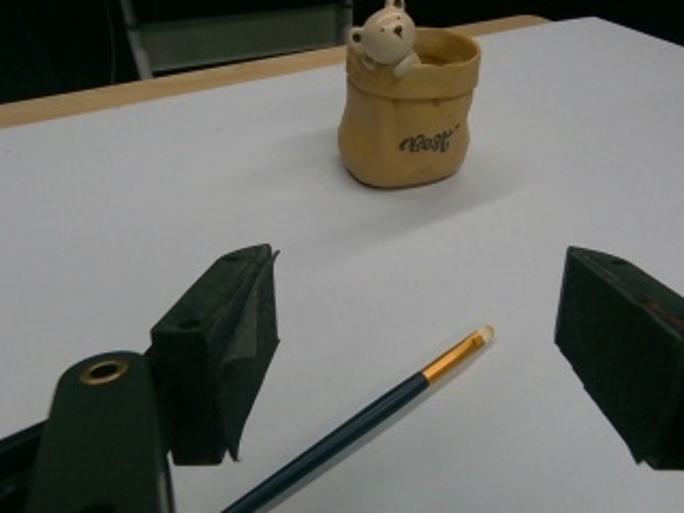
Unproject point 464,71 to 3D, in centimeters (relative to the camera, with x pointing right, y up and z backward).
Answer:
(6.8, 10.2, -25.3)

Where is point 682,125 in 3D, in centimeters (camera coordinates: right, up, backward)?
(28.6, 11.0, -36.8)

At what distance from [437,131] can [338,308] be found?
12.3 cm

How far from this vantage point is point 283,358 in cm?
19.9

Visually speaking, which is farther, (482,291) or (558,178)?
(558,178)

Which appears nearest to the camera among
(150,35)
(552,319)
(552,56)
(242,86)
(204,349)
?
(204,349)

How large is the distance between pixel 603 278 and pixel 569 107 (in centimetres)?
36.9

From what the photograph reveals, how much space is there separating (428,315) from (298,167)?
0.483ft

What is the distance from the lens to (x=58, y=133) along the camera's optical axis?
0.345 meters

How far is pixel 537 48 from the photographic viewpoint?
501 millimetres

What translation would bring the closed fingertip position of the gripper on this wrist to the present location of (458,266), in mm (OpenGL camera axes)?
(45, 2, -130)

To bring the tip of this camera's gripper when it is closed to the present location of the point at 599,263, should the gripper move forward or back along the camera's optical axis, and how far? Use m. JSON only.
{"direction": "back", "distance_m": 0.026}

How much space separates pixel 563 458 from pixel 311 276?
136 mm

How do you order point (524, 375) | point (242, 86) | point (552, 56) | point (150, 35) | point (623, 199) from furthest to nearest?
point (150, 35)
point (552, 56)
point (242, 86)
point (623, 199)
point (524, 375)

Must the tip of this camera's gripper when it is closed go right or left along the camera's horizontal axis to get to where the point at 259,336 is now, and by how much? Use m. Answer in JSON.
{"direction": "left", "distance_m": 0.033}

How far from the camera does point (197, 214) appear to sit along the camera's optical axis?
10.80 inches

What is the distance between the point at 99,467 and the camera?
0.052 metres

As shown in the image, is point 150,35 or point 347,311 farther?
point 150,35

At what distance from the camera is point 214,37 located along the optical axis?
1.587 metres

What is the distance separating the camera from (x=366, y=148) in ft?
0.909

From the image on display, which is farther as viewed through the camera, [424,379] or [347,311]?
[347,311]

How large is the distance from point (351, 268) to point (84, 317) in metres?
0.125

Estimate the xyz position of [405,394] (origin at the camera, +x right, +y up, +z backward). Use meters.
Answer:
(0.025, -0.054, -0.179)

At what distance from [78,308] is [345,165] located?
16.8 centimetres

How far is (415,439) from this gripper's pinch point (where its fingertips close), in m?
0.085

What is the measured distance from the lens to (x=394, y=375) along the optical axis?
7.58 inches

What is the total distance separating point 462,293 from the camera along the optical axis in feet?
0.747
